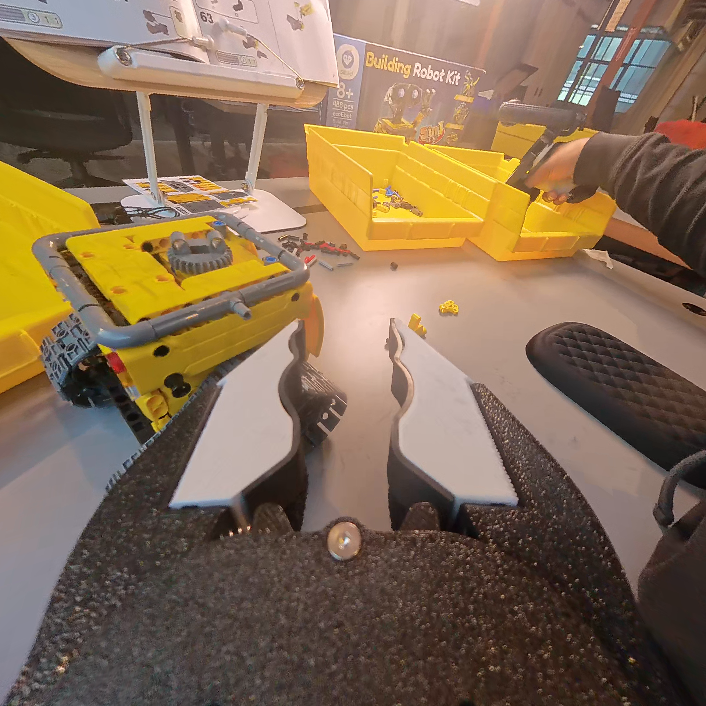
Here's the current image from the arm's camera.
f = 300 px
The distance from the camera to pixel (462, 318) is 13.8 in.
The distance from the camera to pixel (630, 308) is 17.3 in.
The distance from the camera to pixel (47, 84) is 56.7 in.
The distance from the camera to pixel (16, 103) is 56.6 in.
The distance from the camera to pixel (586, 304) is 16.8 in.
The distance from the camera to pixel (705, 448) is 9.2 in.
